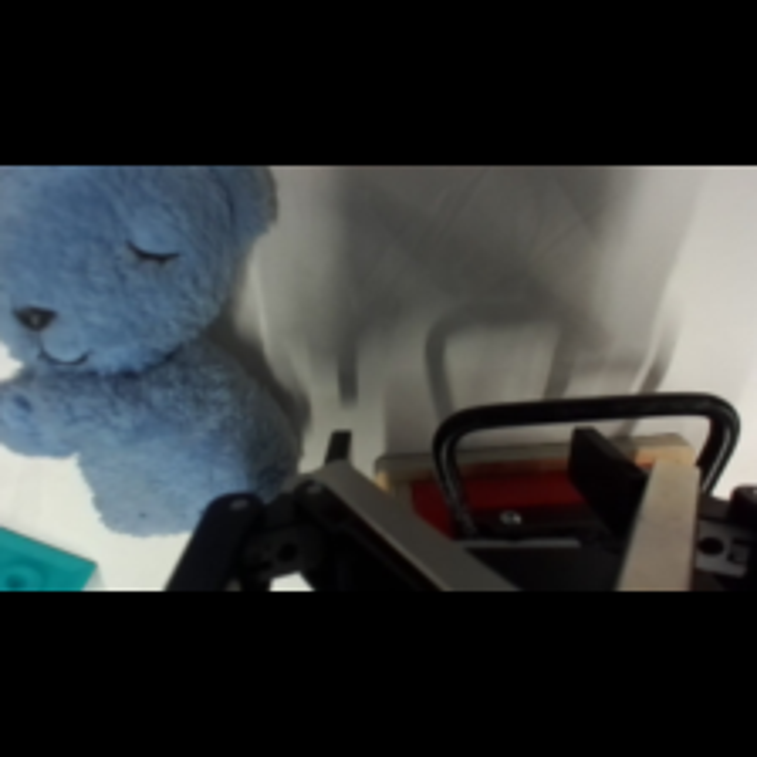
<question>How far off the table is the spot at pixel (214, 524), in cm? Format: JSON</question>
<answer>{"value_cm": 9.0}</answer>
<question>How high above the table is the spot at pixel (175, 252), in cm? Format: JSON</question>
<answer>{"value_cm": 3.8}</answer>
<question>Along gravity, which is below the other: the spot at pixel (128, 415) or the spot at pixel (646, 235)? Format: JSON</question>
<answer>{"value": "spot at pixel (646, 235)"}</answer>
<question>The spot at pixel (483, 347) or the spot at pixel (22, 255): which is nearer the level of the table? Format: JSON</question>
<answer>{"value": "spot at pixel (483, 347)"}</answer>
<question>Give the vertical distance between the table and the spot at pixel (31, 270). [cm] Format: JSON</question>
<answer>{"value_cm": 5.1}</answer>
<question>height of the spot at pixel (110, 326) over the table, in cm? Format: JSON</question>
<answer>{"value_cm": 5.3}</answer>
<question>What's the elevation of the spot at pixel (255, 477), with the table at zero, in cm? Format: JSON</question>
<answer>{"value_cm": 4.8}</answer>
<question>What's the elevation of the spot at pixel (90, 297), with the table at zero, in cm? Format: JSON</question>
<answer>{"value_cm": 5.2}</answer>
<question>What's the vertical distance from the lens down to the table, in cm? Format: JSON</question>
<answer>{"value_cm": 15.4}</answer>
